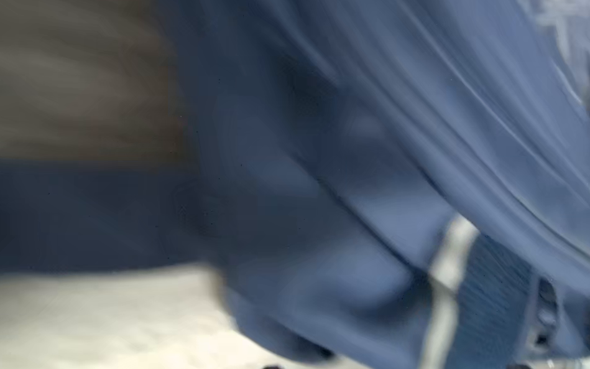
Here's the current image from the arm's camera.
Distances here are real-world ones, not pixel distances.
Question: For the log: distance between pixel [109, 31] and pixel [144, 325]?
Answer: 78 millimeters

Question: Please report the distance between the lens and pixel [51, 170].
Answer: 118 millimeters

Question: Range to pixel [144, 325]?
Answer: 139 millimeters

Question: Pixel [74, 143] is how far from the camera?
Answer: 119 millimeters

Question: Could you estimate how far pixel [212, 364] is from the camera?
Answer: 154 millimeters

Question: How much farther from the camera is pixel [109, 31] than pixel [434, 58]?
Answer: 31 millimeters

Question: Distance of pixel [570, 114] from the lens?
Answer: 110 millimeters

